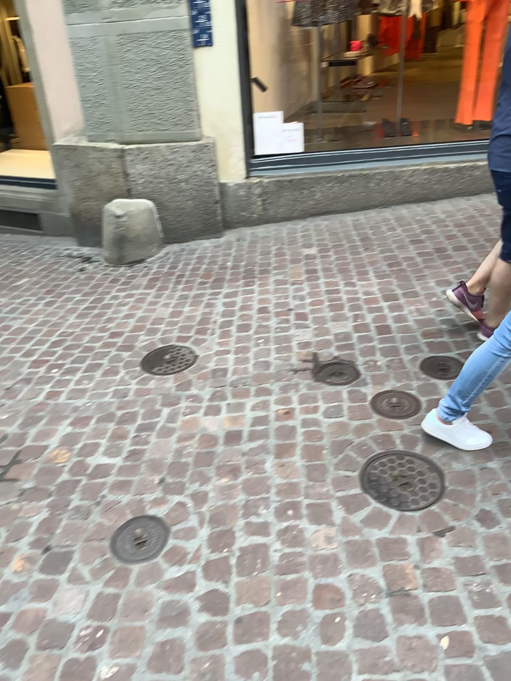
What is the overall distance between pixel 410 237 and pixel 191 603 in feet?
9.82

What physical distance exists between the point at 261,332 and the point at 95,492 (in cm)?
126

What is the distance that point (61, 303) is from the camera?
3752 mm

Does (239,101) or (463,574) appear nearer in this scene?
(463,574)

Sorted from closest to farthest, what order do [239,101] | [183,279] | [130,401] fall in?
1. [130,401]
2. [183,279]
3. [239,101]

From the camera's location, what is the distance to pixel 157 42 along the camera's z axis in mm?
3787

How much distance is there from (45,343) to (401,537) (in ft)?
7.63

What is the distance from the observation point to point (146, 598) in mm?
1734

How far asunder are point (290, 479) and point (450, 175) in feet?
10.5

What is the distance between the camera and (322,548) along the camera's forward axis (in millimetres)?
1815

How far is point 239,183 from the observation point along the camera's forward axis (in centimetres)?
435

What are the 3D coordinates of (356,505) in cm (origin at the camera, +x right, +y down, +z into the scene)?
(35, 60, 196)

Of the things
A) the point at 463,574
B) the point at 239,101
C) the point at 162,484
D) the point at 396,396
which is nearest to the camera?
the point at 463,574

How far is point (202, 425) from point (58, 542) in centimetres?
74

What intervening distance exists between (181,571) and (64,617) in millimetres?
367

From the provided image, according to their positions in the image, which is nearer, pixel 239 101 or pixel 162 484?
pixel 162 484

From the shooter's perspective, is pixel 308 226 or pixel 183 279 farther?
pixel 308 226

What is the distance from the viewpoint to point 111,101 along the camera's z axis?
4.00 metres

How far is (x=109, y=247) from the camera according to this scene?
4203mm

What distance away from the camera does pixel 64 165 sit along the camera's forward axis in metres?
4.39

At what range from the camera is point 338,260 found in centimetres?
376

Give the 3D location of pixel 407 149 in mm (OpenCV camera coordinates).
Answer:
(1201, -1447, 4453)

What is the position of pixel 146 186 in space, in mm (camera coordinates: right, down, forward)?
(-806, -1097, 4230)
